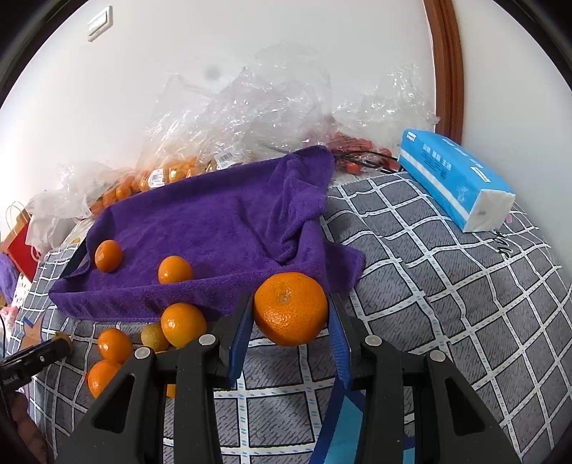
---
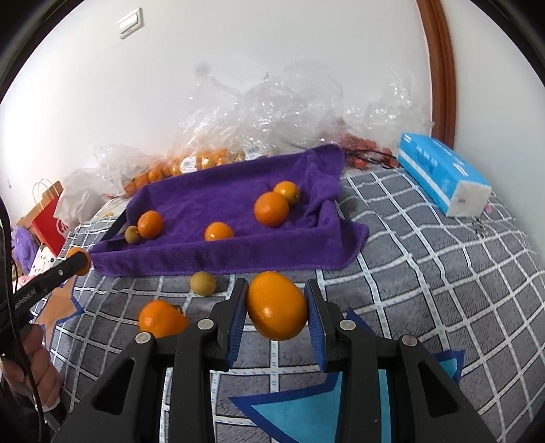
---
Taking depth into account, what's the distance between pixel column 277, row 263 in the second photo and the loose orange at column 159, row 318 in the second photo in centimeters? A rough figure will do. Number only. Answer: 11
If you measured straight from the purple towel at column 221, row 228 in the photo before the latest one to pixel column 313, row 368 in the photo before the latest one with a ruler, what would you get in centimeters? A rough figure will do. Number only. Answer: 17
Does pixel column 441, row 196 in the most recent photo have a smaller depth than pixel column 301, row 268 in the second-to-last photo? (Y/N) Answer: N.
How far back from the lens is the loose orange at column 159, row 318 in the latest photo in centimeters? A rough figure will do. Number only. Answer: 13
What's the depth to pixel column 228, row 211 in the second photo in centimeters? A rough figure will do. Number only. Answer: 29
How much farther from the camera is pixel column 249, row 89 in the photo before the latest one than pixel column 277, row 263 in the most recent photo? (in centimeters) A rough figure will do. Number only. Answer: 8
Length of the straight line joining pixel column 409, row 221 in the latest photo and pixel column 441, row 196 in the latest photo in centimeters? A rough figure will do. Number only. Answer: 7
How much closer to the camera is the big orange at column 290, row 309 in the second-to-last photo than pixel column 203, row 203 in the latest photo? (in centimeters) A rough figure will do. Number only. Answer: 22
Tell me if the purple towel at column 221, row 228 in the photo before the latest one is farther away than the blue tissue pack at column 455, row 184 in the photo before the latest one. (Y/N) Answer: Y.
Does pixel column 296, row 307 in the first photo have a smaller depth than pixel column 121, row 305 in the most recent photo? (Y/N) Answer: Y.
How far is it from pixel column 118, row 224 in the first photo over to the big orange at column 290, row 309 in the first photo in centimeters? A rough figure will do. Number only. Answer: 34
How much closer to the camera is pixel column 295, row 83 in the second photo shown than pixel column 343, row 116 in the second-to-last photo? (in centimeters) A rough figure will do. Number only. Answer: 7
